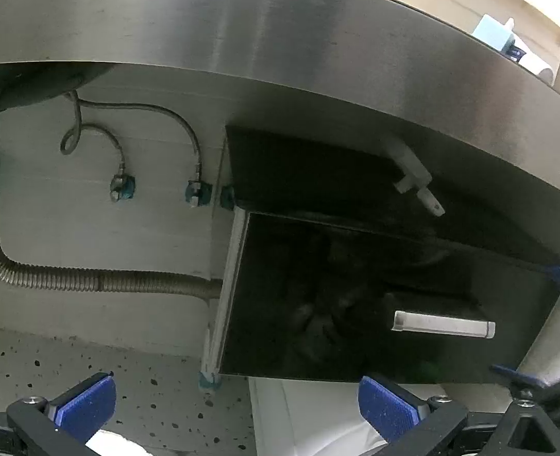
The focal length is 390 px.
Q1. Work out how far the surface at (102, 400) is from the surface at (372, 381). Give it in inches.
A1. 3.8 inches

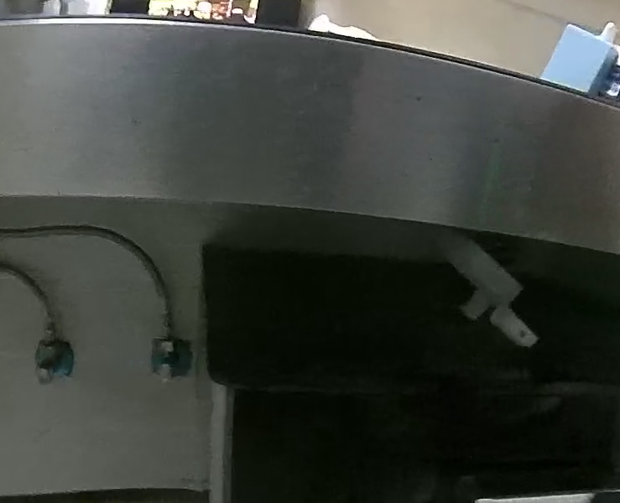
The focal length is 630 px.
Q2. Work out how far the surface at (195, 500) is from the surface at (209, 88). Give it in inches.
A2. 22.4 inches

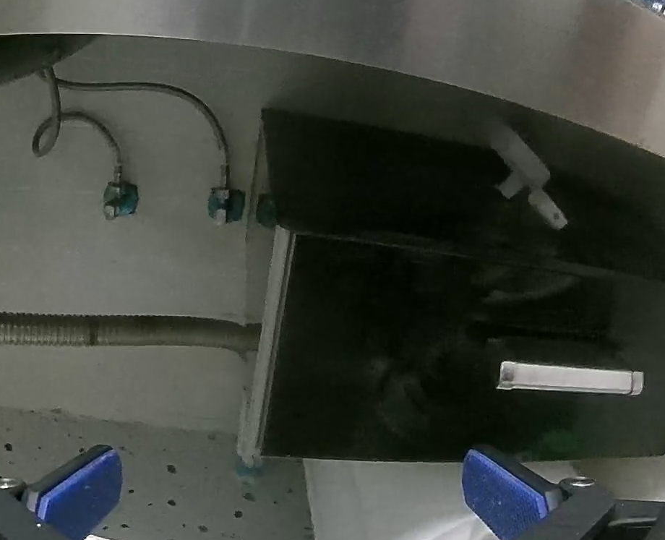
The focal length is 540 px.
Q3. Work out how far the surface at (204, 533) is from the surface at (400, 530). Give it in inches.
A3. 15.8 inches

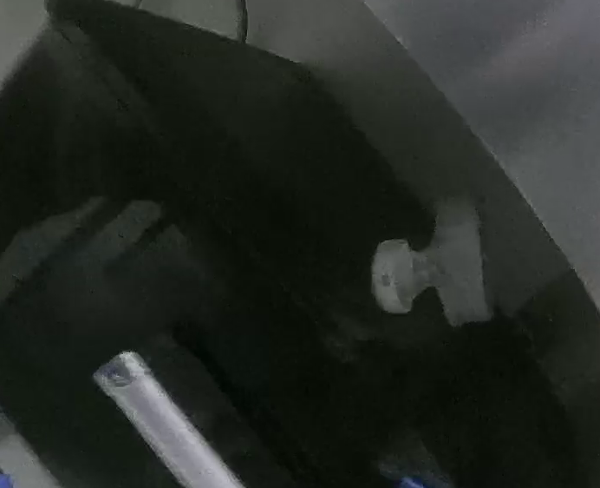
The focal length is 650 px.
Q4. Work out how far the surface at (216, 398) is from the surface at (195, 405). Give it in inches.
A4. 0.5 inches

